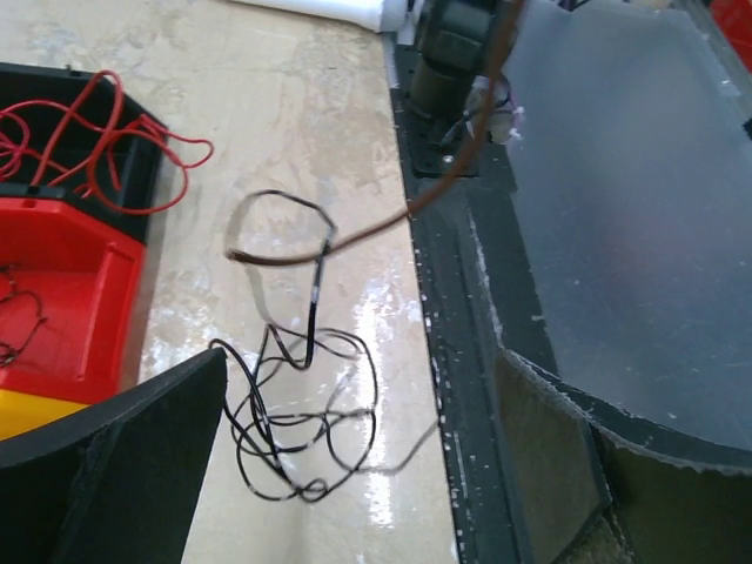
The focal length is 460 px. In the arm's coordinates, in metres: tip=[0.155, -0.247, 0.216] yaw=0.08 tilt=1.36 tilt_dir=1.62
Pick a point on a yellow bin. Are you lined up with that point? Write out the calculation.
Yellow bin: pixel (25, 411)
Where the gripper would land if lowered straight down: (321, 459)
Gap right in the image ~ -0.163 m
Gap up in the image ~ 0.009 m
Image right, in the arm's axes = (cos(yaw), sin(yaw)) = (cos(0.08), sin(0.08)) = (0.997, 0.080)
Image up, in the arm's axes = (-sin(yaw), cos(yaw)) = (-0.080, 0.997)
Move = gap right * image right + gap up * image up = -0.163 * (0.997, 0.080) + 0.009 * (-0.080, 0.997) = (-0.163, -0.004) m
New position = tip + move = (0.155, -0.247) + (-0.163, -0.004) = (-0.008, -0.251) m
Length of the move = sqrt((-0.163)**2 + (-0.004)**2) = 0.163 m
Lined up (within 0.02 m)? 0.163 >= 0.02, so no
